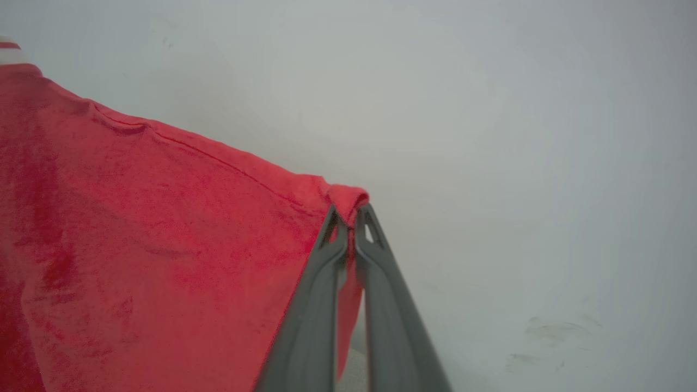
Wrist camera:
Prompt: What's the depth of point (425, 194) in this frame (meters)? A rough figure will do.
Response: about 0.37m

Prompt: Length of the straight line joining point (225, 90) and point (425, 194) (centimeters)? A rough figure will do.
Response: about 33cm

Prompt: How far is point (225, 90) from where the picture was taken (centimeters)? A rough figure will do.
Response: about 39cm

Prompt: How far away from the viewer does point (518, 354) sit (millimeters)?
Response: about 447mm

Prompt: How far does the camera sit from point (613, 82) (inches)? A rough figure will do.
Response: about 10in

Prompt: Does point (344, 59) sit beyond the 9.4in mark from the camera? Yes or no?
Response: yes

